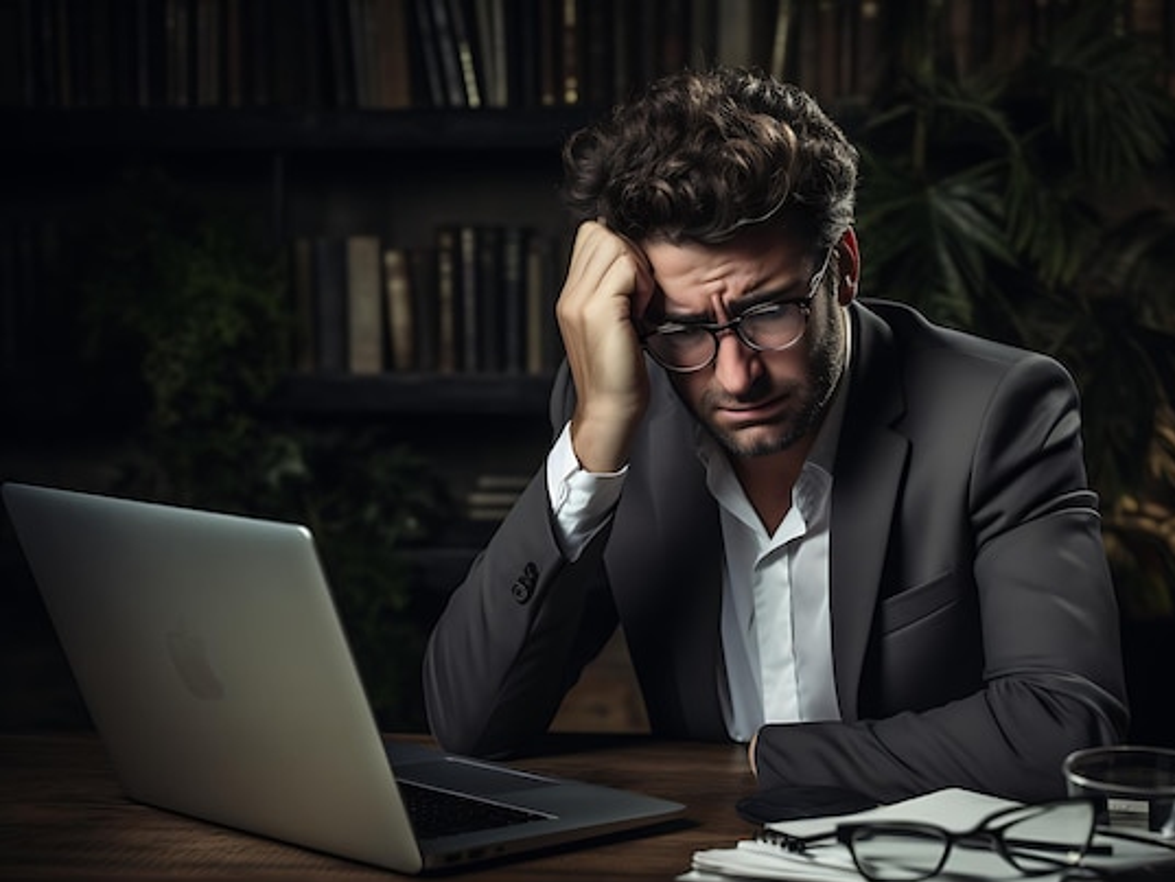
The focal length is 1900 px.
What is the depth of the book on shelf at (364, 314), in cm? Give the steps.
Edge pixels: (362, 235), (366, 374)
Actual size ≈ 27.5 cm
Size in the image = √((366 - 362)² + (374 - 235)²) = 139 px
Depth = focal length × actual size / size in the image = 1900 × 27.5 / 139 = 375.9 cm
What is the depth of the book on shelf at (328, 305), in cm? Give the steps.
Edge pixels: (329, 237), (333, 374)
Actual size ≈ 27.1 cm
Size in the image = √((333 - 329)² + (374 - 237)²) = 137 px
Depth = focal length × actual size / size in the image = 1900 × 27.1 / 137 = 375.8 cm
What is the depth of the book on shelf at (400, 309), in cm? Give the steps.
Edge pixels: (395, 248), (403, 371)
Actual size ≈ 24.4 cm
Size in the image = √((403 - 395)² + (371 - 248)²) = 123 px
Depth = focal length × actual size / size in the image = 1900 × 24.4 / 123 = 376.9 cm
